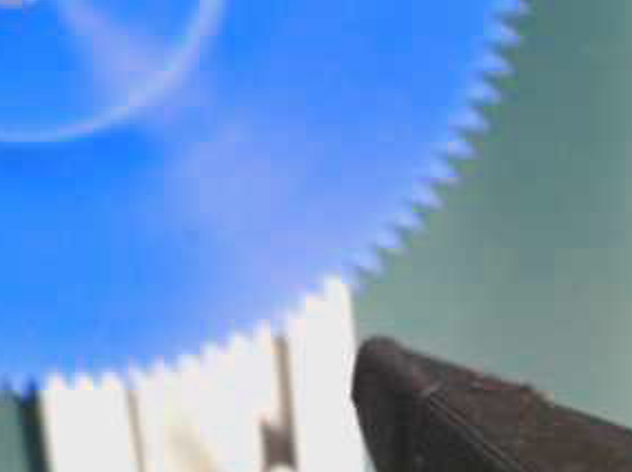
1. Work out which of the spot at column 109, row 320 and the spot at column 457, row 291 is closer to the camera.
the spot at column 109, row 320
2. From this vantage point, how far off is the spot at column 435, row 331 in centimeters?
about 30 centimeters
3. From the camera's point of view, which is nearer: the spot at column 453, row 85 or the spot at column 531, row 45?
the spot at column 453, row 85
